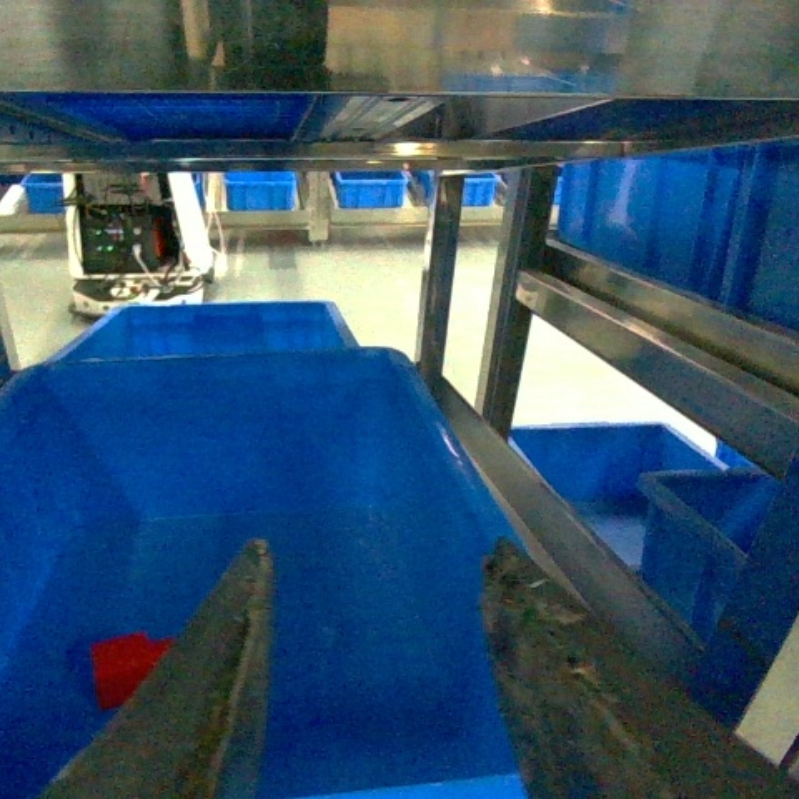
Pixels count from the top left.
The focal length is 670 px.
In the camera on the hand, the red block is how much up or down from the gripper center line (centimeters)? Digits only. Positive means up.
-29.6

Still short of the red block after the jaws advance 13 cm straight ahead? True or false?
True.

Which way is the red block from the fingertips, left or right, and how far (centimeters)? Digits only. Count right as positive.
-14.0

